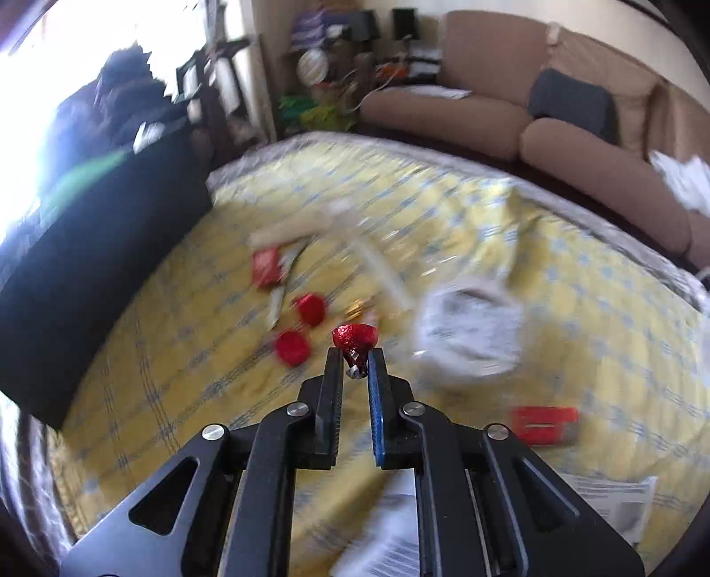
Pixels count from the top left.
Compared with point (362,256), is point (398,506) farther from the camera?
nope

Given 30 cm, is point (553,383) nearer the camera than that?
yep

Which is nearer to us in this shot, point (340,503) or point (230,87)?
point (340,503)

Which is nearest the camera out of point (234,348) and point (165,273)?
point (234,348)

